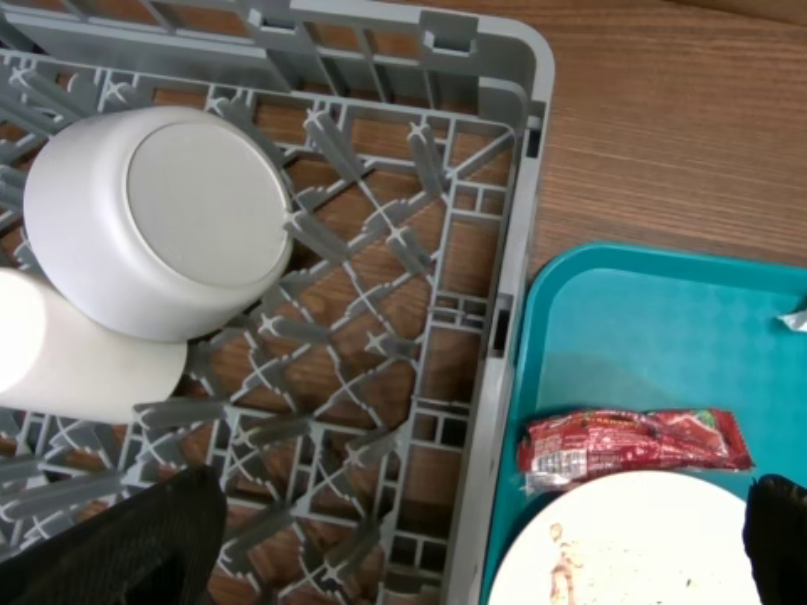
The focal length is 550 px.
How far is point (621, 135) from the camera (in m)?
0.367
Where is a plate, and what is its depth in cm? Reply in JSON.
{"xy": [632, 540], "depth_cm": 31.6}
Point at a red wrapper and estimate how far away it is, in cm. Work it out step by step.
Location: (580, 446)
Edge pixels: (519, 455), (738, 433)
Apparent size = √((738 - 519)² + (455 - 433)²) = 220 px
True size ≈ 13.3 cm
Distance = focal length · true size / apparent size = 550 · 13.3 / 220 = 33.2 cm
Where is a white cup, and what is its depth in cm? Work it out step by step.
Location: (155, 200)
Edge pixels: (152, 108), (161, 340)
Apparent size = √((161 - 152)² + (340 - 108)²) = 232 px
True size ≈ 10.8 cm
Distance = focal length · true size / apparent size = 550 · 10.8 / 232 = 25.6 cm
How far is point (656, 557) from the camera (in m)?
0.314
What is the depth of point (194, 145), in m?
0.254
